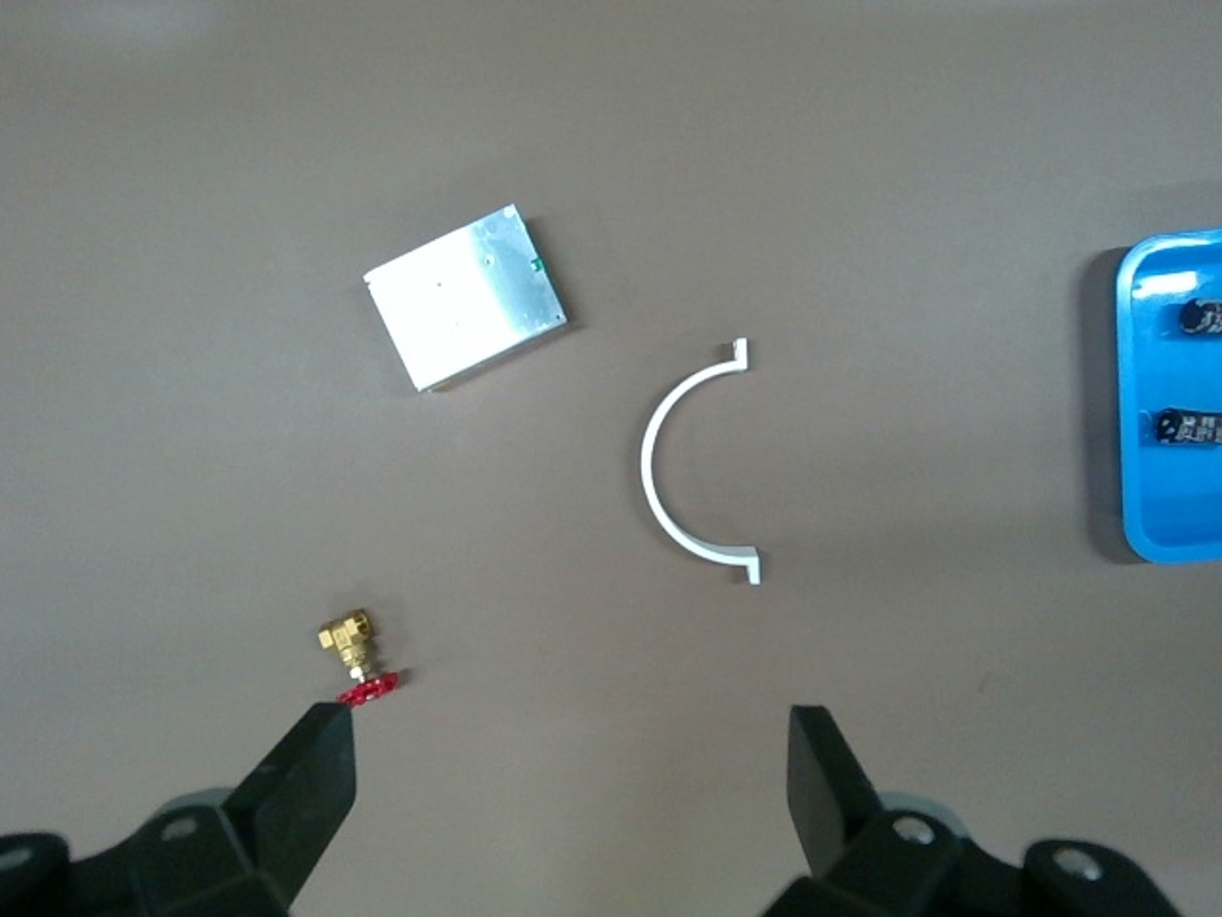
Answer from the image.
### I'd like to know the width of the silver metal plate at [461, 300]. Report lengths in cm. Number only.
13.2

